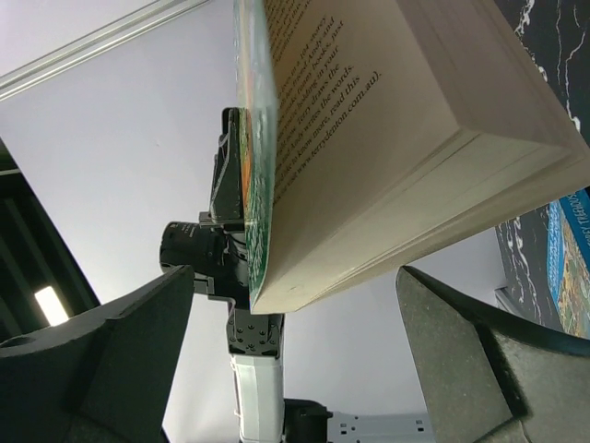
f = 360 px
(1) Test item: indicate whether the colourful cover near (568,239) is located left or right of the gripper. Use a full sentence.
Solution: To bring the tool in line with the colourful cover near (568,239), nudge it right.
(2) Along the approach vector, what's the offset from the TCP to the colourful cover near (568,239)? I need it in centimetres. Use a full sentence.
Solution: Along where the gripper points, the separation between its tips and the colourful cover near (568,239) is 9.6 cm.
